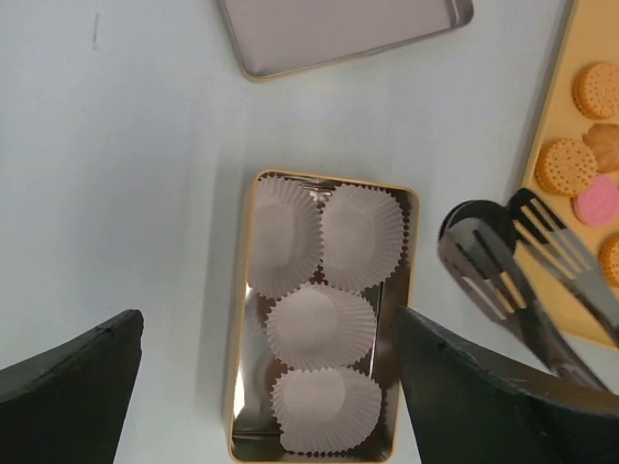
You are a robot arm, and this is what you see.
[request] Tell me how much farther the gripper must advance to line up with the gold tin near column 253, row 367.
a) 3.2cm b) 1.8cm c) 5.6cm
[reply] c
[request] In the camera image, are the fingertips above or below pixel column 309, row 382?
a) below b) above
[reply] b
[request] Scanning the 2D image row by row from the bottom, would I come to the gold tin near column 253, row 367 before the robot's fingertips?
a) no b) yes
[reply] b
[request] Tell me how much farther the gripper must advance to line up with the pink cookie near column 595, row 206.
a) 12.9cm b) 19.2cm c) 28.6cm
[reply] b
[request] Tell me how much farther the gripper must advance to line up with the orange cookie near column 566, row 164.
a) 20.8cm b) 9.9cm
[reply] a
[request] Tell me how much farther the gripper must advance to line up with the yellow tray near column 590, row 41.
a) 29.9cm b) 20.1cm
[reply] a
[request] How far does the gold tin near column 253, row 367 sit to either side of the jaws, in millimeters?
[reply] 10mm to the left
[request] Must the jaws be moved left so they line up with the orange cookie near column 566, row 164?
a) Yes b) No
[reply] b
